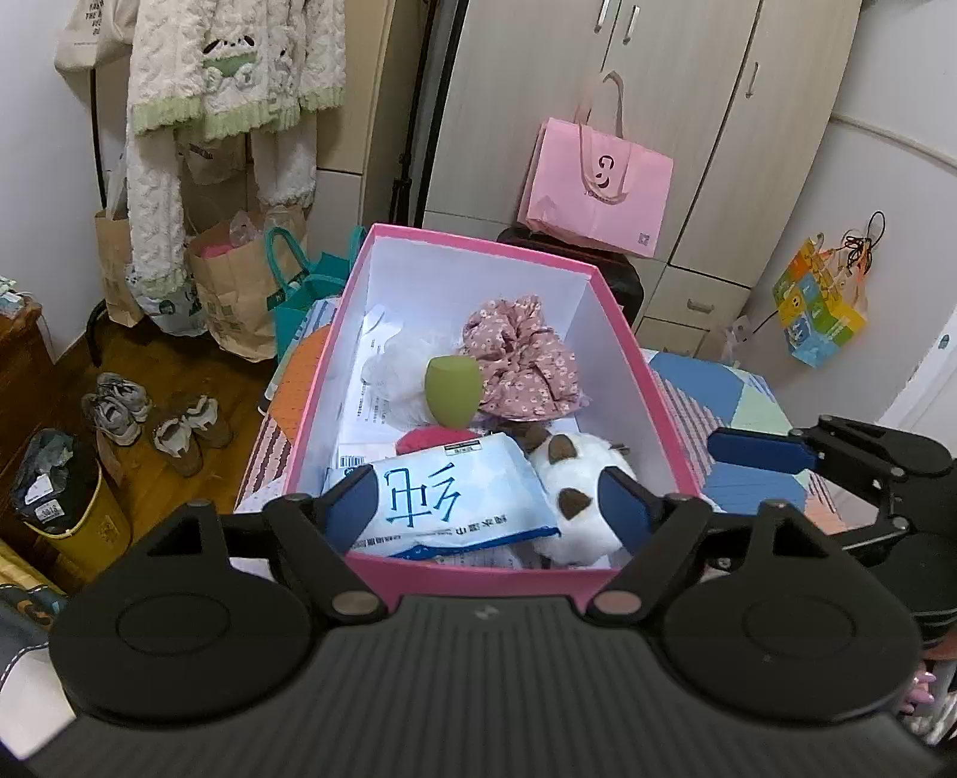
<question>Tell me if the green sponge @ <453, 379> would slide into a 58 millimetres opening without touching the sides. Write 1 for yes and 0 for no.</question>
<answer>1</answer>
<question>The wardrobe @ <729, 85> and the green sponge @ <453, 379>: which of them is farther from the lens?</question>
<answer>The wardrobe.</answer>
